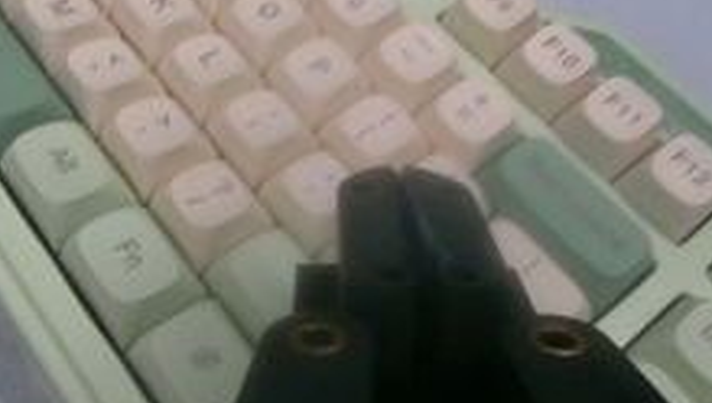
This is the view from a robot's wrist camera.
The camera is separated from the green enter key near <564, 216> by 14.0 centimetres.
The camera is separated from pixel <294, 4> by 16.1 centimetres.
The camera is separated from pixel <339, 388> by 6.4 centimetres.
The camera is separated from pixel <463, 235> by 8.5 centimetres.
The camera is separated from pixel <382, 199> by 9.3 centimetres.
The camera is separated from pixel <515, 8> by 16.5 centimetres.
